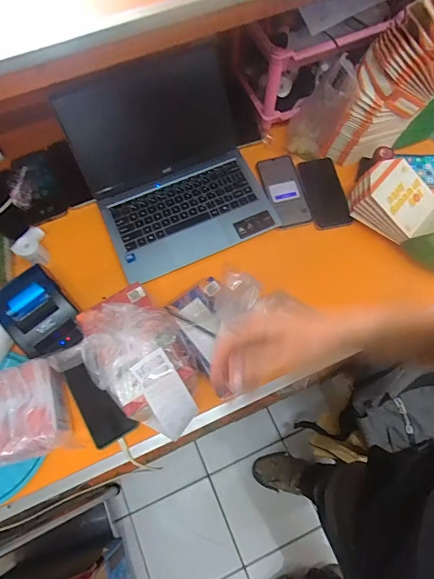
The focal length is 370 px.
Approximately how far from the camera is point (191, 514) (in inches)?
51.13

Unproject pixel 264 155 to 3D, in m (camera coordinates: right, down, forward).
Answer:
(0.103, -0.292, 0.800)

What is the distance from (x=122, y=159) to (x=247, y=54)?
0.350 m

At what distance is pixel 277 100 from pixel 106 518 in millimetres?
1344

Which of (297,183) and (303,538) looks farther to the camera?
(303,538)

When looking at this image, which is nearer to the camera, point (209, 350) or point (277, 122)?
point (209, 350)

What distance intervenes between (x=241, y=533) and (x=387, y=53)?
1.424 metres

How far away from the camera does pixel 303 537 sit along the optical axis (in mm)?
1260

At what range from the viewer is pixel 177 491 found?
4.339 ft

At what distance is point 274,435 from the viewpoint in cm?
138.1

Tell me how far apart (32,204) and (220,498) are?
115.7 cm

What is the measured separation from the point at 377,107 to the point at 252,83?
293mm

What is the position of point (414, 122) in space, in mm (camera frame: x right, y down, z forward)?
(391, -332, 730)

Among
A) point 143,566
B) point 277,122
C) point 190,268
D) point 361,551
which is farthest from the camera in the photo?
point 143,566

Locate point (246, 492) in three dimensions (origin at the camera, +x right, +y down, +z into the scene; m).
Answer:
(0.107, 0.732, 1.328)

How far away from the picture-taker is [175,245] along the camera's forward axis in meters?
0.719

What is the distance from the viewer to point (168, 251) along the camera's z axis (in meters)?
0.717

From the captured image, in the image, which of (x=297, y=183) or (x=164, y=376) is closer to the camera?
(x=164, y=376)

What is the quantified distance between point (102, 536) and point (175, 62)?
1.366 meters

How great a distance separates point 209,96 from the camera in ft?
2.452

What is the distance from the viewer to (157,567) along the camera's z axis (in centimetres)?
121.1

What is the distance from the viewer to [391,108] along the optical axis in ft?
2.134

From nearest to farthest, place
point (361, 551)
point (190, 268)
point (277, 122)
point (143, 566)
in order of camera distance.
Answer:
point (361, 551), point (190, 268), point (277, 122), point (143, 566)
